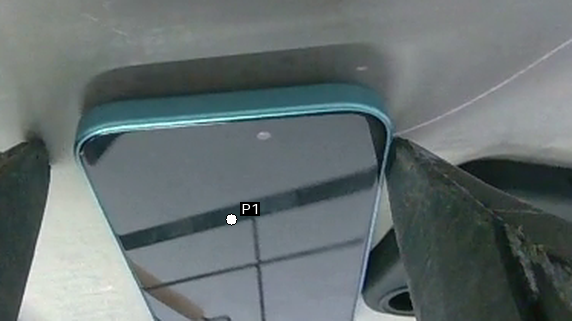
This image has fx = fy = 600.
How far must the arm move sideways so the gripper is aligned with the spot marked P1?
right by 5 mm
